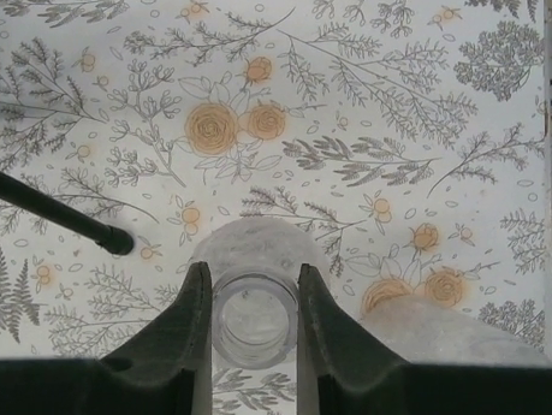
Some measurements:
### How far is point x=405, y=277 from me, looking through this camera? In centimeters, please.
34.0 cm

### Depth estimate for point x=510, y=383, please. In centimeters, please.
3.3 cm

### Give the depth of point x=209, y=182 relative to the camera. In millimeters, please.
345 mm

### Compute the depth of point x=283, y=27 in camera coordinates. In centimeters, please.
35.3 cm

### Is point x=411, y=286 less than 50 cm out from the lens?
yes

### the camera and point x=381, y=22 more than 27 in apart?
no

